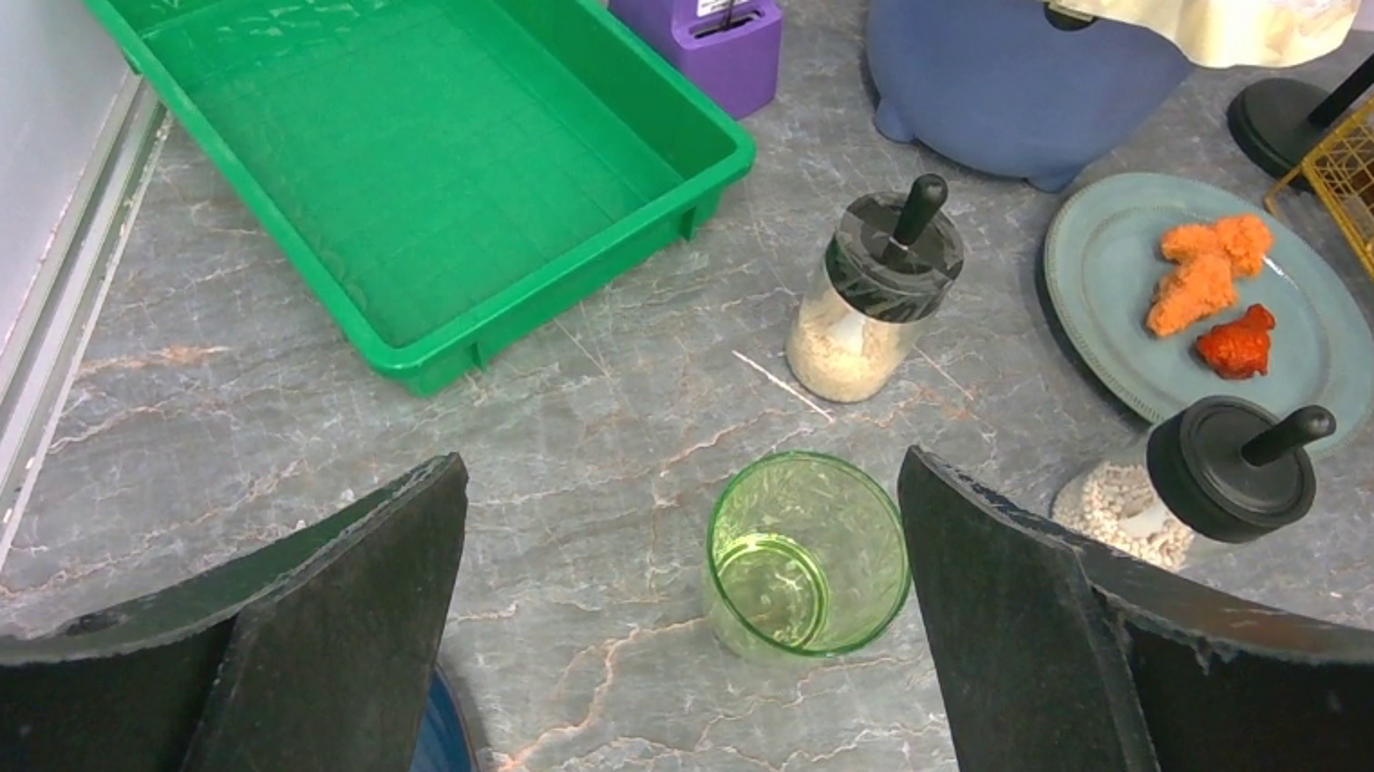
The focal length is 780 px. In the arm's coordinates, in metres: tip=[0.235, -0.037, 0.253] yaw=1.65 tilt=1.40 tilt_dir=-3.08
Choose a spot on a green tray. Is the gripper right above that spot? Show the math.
Green tray: pixel (460, 141)
Going straight down, the gripper lands at: (623, 681)
Offset right in the picture ≈ -0.120 m
Offset up in the picture ≈ 0.321 m
Picture right, in the arm's axes = (cos(yaw), sin(yaw)) = (cos(1.65), sin(1.65)) = (-0.079, 0.997)
Picture up, in the arm's axes = (-sin(yaw), cos(yaw)) = (-0.997, -0.079)
Move = offset right · picture right + offset up · picture up = -0.120 · (-0.079, 0.997) + 0.321 · (-0.997, -0.079) = (-0.311, -0.145) m
Goal = tip + move = (0.235, -0.037) + (-0.311, -0.145) = (-0.076, -0.182) m
Distance to move = √((-0.311)² + (-0.145)²) = 0.343 m
Lined up (within 0.02 m)? 0.343 ≥ 0.02, so no
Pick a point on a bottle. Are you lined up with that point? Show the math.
Bottle: pixel (1206, 485)
Going straight down, the gripper lands at: (623, 681)
Offset right in the picture ≈ 0.238 m
Offset up in the picture ≈ 0.065 m
Picture right, in the arm's axes = (cos(yaw), sin(yaw)) = (cos(1.65), sin(1.65)) = (-0.079, 0.997)
Picture up, in the arm's axes = (-sin(yaw), cos(yaw)) = (-0.997, -0.079)
Move = offset right · picture right + offset up · picture up = 0.238 · (-0.079, 0.997) + 0.065 · (-0.997, -0.079) = (-0.084, 0.232) m
Goal = tip + move = (0.235, -0.037) + (-0.084, 0.232) = (0.151, 0.195) m
Distance to move = √((-0.084)² + 0.232²) = 0.247 m
Lined up (within 0.02 m)? 0.247 ≥ 0.02, so no
